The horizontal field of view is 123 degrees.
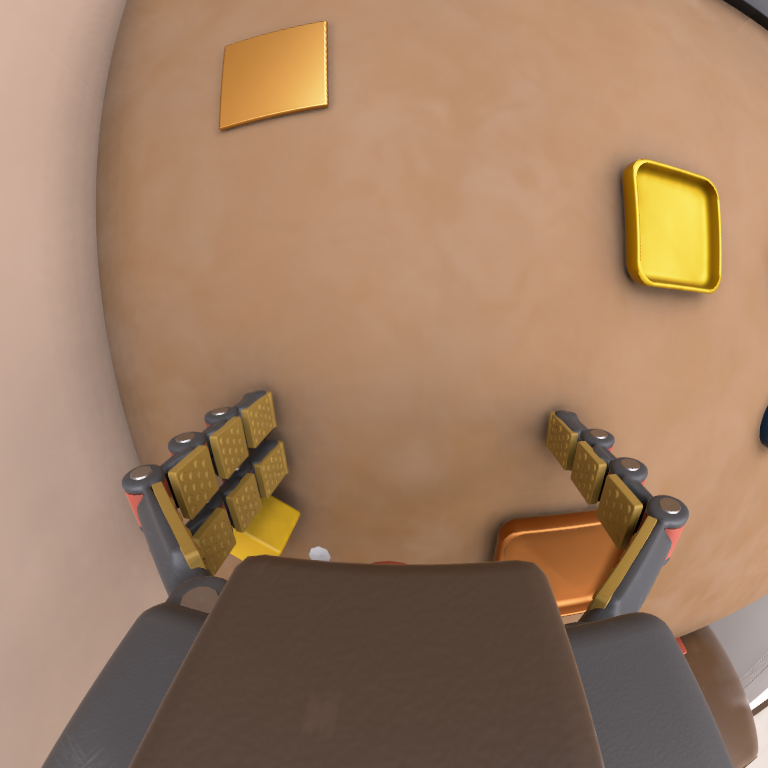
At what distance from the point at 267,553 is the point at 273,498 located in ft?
0.096

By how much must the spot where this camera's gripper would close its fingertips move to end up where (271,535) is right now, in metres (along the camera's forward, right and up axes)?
(-0.009, -0.068, -0.051)

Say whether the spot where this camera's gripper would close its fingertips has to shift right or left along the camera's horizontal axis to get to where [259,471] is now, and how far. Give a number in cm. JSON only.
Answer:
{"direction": "left", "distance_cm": 6.9}

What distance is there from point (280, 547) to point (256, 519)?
1.8cm

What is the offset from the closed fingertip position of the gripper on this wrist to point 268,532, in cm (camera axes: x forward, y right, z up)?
(-0.9, -7.0, -5.0)

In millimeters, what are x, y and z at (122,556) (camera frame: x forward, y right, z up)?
(163, -164, -108)

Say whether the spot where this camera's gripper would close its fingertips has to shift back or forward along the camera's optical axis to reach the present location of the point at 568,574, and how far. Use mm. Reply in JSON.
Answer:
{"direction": "forward", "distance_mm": 22}

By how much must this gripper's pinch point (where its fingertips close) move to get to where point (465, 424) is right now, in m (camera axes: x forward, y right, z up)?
(-0.001, 0.025, 0.003)

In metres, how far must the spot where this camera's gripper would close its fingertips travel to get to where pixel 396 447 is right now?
0.012

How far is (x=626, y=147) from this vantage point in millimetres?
116

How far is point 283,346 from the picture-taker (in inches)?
6.36

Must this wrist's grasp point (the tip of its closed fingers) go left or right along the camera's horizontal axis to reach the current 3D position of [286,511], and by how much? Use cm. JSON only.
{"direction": "left", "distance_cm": 6.3}

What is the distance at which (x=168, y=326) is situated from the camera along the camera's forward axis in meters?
0.163

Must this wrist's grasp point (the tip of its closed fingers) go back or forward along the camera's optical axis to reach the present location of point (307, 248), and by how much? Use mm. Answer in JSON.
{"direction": "back", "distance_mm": 20}

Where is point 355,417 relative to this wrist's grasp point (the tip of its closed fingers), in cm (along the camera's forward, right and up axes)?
(0.3, -2.7, 0.7)

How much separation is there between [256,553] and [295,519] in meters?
0.028

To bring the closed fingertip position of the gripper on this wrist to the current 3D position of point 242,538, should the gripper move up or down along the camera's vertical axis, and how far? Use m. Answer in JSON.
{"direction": "down", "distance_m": 0.053}

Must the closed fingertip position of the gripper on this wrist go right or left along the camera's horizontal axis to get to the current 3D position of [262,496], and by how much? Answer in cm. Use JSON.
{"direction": "left", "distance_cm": 7.0}

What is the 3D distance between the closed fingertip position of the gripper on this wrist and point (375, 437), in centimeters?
1.8

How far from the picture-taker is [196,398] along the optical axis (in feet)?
0.573
